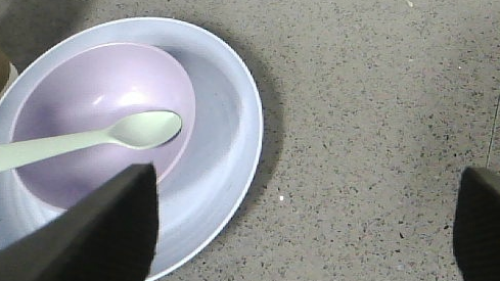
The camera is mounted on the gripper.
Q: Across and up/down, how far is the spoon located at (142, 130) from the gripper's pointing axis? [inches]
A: You'd move 5.2 in to the left and 4.5 in down.
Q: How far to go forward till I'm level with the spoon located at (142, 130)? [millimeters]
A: 261 mm more.
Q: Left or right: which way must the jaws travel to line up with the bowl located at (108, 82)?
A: It's left for the bowl located at (108, 82).
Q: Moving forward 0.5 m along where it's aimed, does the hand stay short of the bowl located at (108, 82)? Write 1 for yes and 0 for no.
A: 0
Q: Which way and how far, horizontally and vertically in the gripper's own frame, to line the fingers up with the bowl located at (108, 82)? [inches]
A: The alignment correction needed for the bowl located at (108, 82) in gripper coordinates is 6.6 in to the left and 3.5 in down.
